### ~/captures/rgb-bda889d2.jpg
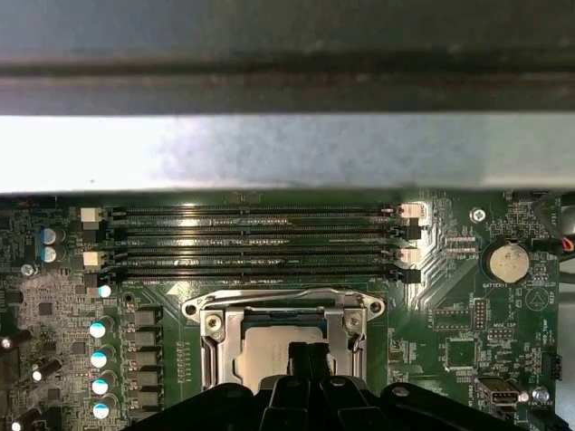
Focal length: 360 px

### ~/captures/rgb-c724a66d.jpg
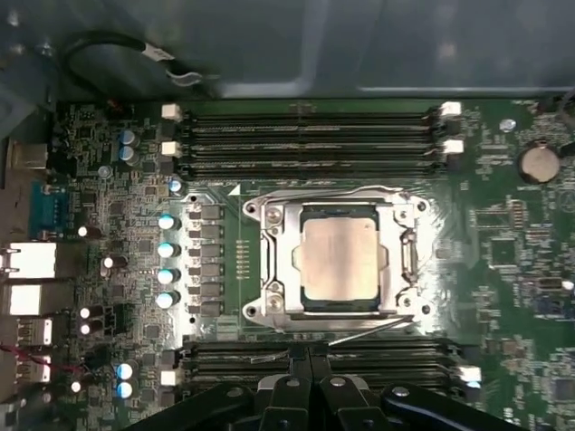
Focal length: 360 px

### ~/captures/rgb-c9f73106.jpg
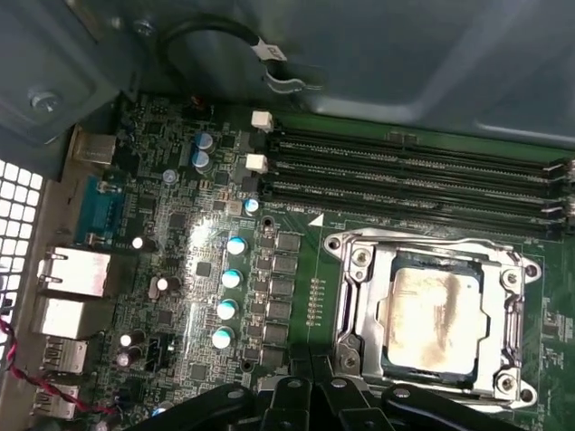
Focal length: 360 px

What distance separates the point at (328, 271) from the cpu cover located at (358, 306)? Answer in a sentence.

It's about 2.1 cm.

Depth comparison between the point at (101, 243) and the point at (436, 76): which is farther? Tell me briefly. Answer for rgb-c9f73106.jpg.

Probably the point at (101, 243).

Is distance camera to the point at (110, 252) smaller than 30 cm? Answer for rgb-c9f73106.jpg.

yes

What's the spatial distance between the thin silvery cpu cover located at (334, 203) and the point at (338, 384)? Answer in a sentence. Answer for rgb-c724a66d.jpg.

The distance is about 10.2 cm.

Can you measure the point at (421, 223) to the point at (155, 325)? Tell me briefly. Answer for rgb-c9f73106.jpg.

Close to 13.3 cm.

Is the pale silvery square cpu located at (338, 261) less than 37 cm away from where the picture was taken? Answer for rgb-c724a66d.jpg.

yes

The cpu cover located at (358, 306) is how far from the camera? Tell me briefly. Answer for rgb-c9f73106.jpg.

About 16.0 cm.

